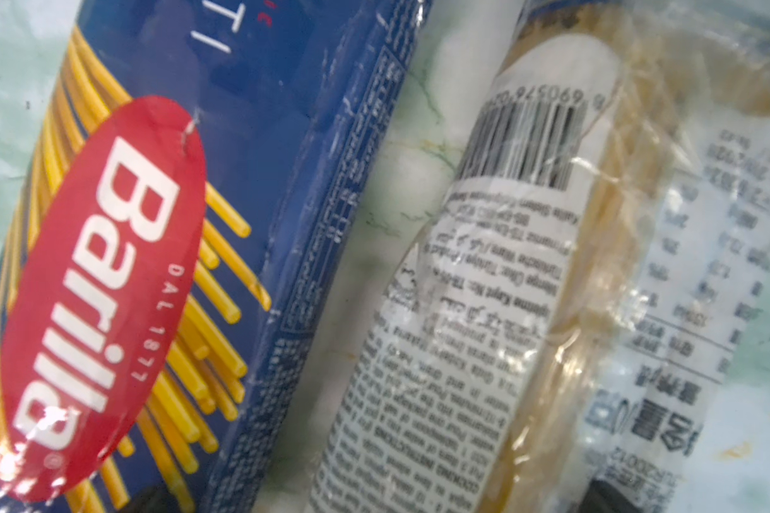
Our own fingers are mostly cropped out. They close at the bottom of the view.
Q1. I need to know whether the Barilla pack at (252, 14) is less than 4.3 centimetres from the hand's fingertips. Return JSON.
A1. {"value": false}

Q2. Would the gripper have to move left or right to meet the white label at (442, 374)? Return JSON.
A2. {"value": "right"}

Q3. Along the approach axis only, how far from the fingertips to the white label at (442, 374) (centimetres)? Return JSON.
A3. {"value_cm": 0.9}

